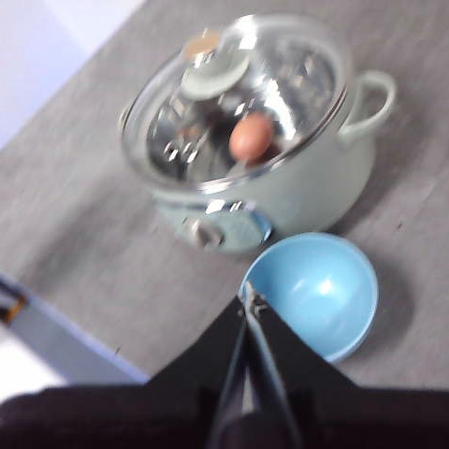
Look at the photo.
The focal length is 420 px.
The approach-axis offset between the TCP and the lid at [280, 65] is 37.6 centimeters.
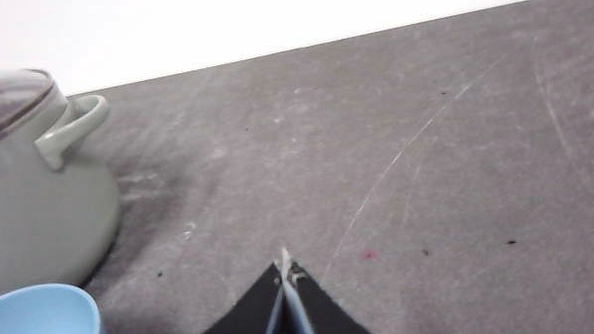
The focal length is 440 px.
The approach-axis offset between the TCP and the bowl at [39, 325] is 10.9 centimeters.
